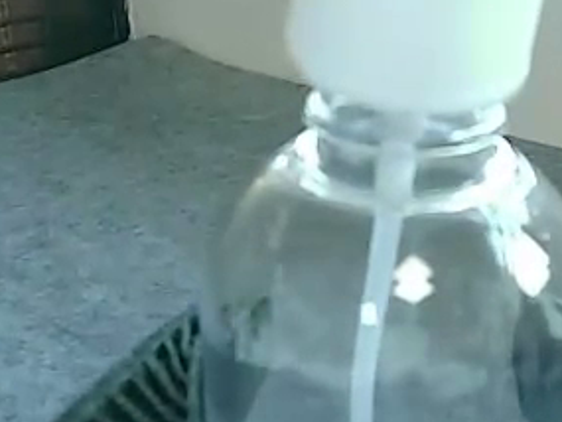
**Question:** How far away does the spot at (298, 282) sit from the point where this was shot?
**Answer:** It's roughly 4 in from the lens.

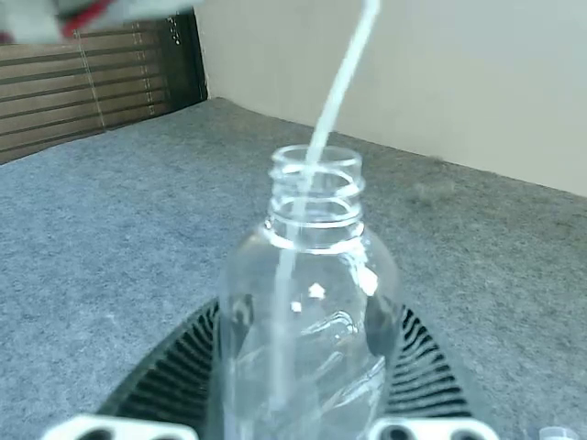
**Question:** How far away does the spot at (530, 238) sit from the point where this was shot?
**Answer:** It's roughly 14 in from the lens.

